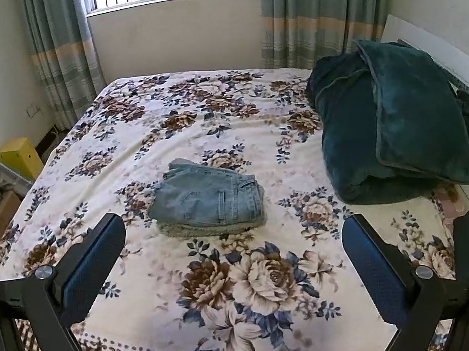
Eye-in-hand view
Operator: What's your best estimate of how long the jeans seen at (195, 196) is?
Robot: 29.6 cm
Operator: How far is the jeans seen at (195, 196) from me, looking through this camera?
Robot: 73.4 cm
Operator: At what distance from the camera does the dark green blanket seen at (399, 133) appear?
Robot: 64.5 cm
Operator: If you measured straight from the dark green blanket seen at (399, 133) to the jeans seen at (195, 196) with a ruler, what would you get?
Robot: 62.1 cm
